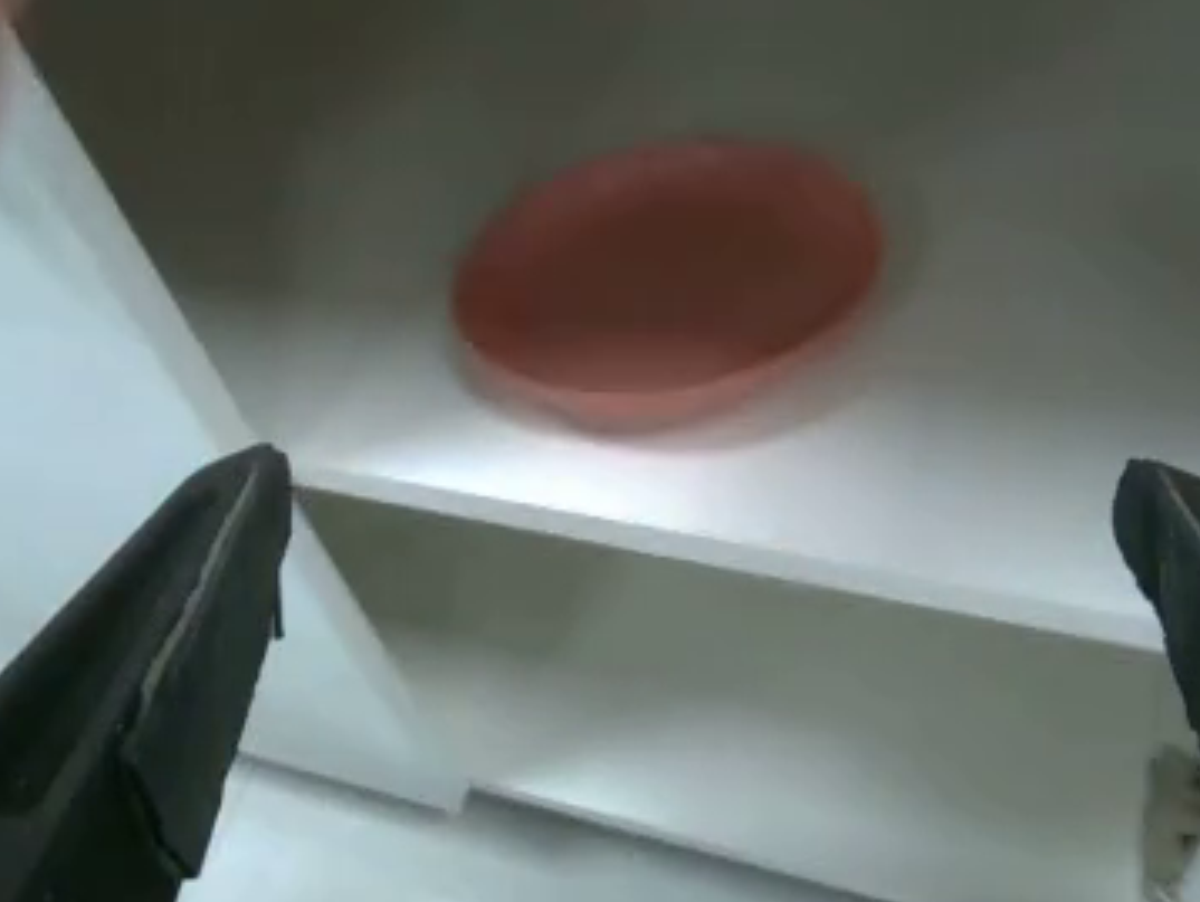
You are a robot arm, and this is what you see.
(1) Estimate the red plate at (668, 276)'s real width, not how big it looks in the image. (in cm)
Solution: 16.7
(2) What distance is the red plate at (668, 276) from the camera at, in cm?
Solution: 44.5
